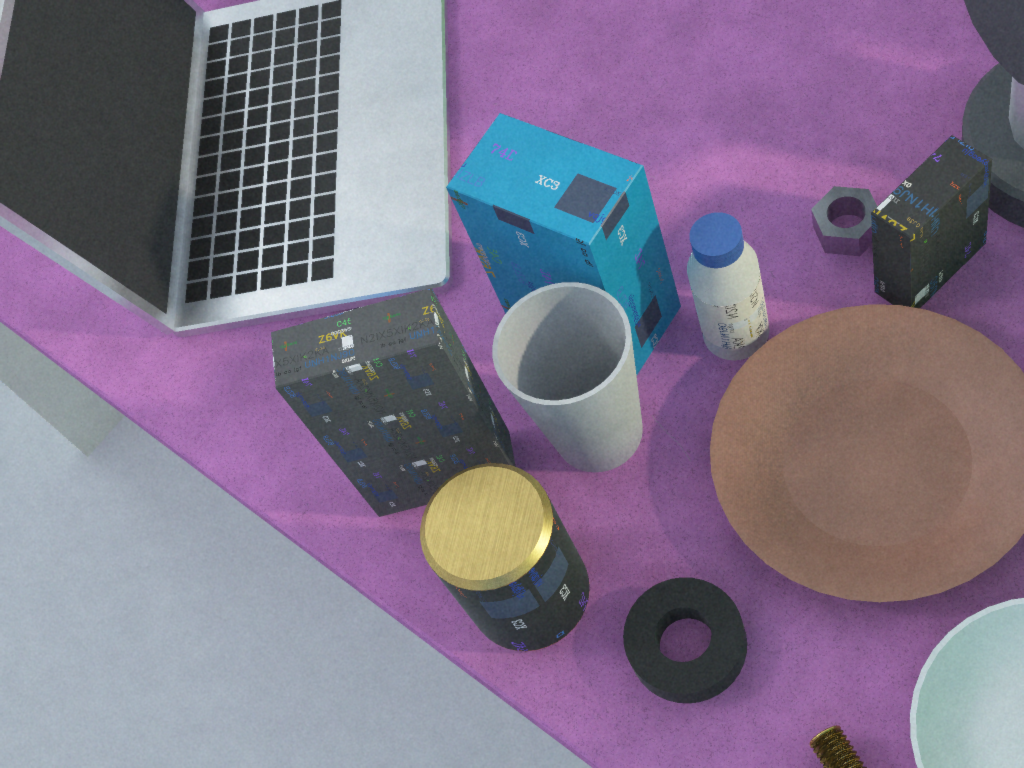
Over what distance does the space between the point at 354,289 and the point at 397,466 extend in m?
0.18

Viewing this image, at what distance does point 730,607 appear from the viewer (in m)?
0.81

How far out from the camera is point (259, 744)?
6.001 ft

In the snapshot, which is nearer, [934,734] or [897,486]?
[934,734]

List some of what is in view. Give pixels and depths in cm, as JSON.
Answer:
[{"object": "can", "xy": [505, 556], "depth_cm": 75.4}, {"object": "box", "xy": [391, 398], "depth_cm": 79.0}]

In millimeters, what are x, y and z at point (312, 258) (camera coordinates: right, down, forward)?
(-141, -89, 1009)

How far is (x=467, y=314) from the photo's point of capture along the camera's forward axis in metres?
0.97

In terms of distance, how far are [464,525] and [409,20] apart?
0.49m

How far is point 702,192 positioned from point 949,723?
0.39 meters

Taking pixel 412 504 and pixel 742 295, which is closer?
pixel 742 295

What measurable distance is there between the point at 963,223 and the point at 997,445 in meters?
0.14

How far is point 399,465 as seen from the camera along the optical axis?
85.6 cm

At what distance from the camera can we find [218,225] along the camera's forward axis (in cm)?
104.4

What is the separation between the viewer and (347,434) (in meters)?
0.82

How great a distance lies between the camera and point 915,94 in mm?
967

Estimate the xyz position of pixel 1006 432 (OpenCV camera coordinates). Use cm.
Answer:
(28.4, 2.8, 82.2)

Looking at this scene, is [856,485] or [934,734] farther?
[856,485]

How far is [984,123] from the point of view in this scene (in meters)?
0.90
